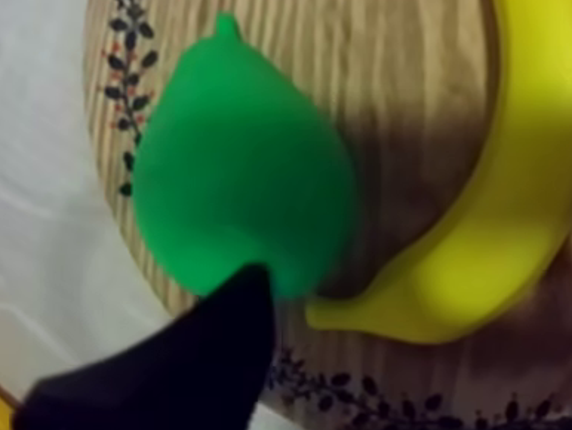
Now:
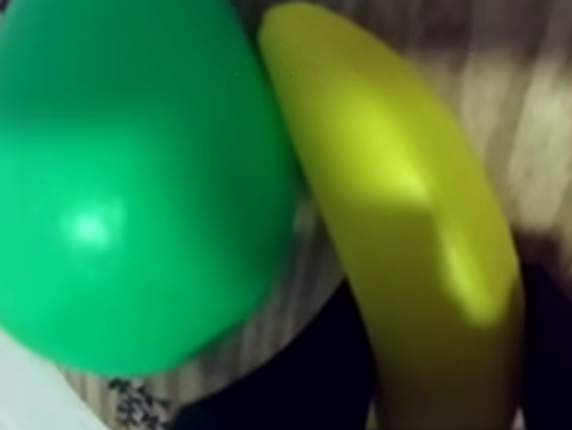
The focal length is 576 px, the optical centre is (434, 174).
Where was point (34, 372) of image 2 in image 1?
[128, 300]
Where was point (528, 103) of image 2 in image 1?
out of view
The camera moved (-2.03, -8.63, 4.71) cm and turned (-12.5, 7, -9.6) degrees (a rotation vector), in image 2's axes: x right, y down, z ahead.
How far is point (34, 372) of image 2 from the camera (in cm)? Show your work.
Same point in image 1: (128, 300)
Lens distortion: too large to triangulate
Estimated depth ≈ 15.6 cm
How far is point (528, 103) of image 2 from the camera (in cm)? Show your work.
Same point in image 1: out of view, so can't triangulate
Estimated depth ≈ 12.6 cm
